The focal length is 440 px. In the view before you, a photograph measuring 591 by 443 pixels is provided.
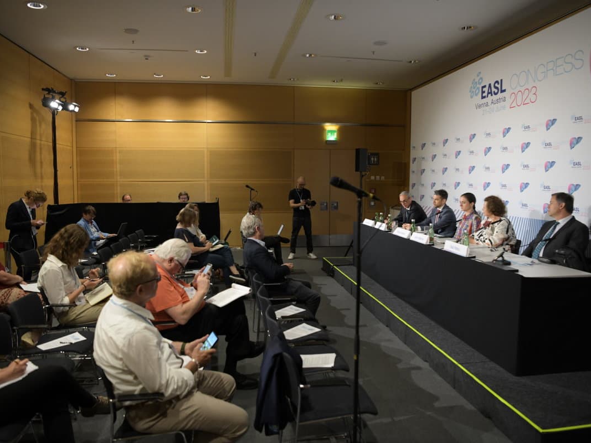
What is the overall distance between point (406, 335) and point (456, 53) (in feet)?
18.4

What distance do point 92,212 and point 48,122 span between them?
2.81 meters

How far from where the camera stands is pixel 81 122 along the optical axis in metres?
9.75

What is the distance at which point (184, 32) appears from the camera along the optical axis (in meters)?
6.63

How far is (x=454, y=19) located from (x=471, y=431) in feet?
17.4

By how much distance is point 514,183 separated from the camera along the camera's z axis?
6299 millimetres

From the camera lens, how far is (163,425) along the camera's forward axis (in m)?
2.06

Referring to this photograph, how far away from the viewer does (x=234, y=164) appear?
10220 millimetres

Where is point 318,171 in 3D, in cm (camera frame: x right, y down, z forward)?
(54, -119, 1049)

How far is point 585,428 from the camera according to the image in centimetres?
248

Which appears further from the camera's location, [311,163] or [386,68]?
[311,163]

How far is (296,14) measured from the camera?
587cm

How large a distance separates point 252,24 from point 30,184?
467 cm

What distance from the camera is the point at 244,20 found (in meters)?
6.11

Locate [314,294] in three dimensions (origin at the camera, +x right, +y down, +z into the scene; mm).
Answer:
(188, 712, 4254)

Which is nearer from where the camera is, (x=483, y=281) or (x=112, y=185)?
(x=483, y=281)

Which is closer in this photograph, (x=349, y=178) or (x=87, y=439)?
(x=87, y=439)

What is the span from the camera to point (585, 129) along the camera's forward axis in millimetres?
5080

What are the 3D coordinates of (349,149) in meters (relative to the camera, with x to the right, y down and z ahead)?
(1.31, -1.74, 10.54)

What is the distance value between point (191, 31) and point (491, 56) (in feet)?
15.1

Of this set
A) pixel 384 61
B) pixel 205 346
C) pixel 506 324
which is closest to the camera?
pixel 205 346

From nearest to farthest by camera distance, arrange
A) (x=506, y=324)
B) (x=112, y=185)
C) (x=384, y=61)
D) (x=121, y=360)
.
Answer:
(x=121, y=360)
(x=506, y=324)
(x=384, y=61)
(x=112, y=185)

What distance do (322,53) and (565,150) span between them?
4192 mm
